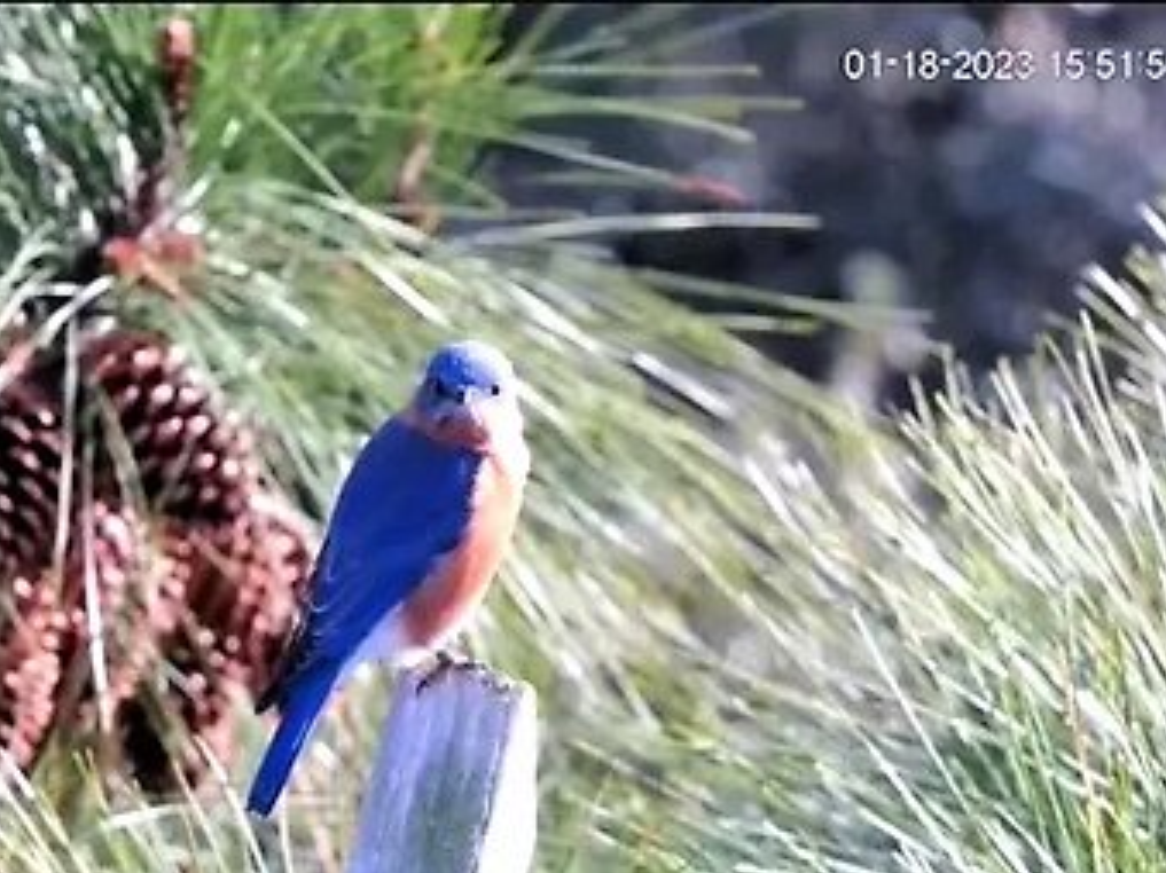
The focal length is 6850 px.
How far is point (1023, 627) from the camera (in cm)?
220.0
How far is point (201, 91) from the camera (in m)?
2.405
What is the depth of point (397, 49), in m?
2.503
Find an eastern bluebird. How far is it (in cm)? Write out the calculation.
Position in the image: (404, 544)
Endpoints: (256, 812), (507, 362)
Size in pixels = √((507 − 256)² + (812 − 362)²) = 515 px
Physical size ≈ 16.0 cm
Depth = focal length × physical size ÷ size in pixels = 6850 × 16.0 ÷ 515 = 212.8 cm
